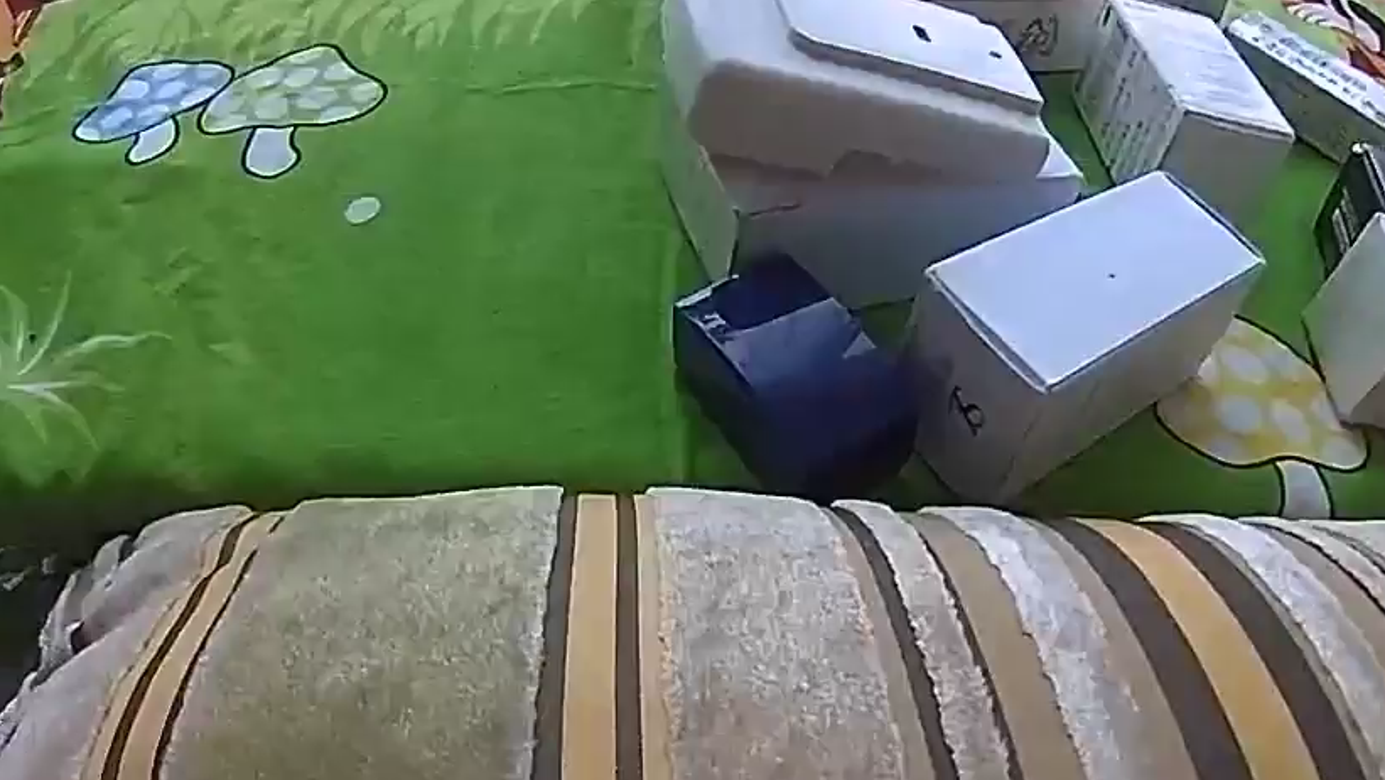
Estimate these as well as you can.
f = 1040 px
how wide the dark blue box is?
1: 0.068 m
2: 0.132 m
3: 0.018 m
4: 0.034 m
4

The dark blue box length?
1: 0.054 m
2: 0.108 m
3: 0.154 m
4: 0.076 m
1

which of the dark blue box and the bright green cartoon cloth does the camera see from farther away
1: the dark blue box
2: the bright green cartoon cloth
2

